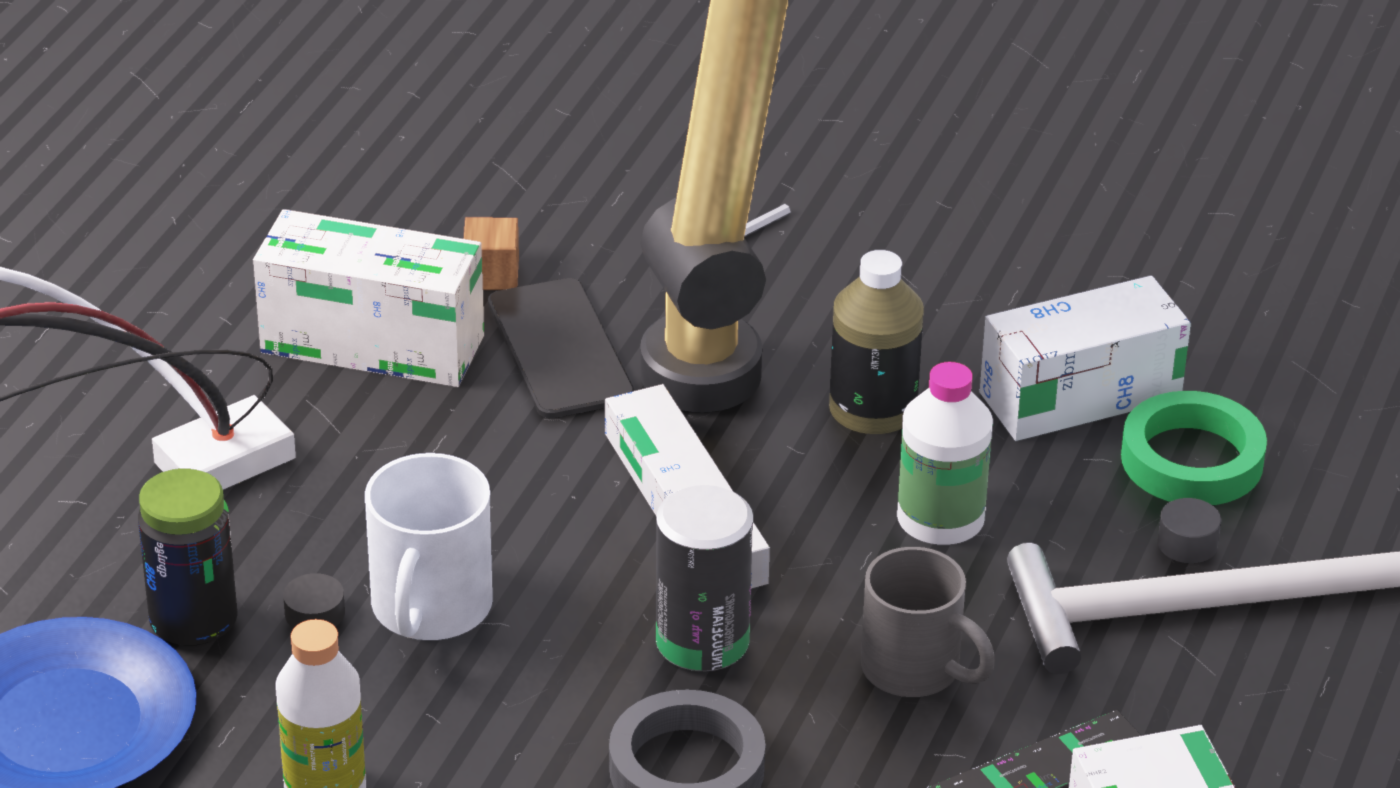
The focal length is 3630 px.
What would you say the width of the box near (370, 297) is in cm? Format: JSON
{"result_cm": 11}
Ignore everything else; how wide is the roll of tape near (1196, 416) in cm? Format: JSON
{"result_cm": 10}
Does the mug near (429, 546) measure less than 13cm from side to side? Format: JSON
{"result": true}
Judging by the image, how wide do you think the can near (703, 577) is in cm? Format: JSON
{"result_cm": 6}
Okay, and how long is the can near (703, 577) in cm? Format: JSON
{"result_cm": 13}
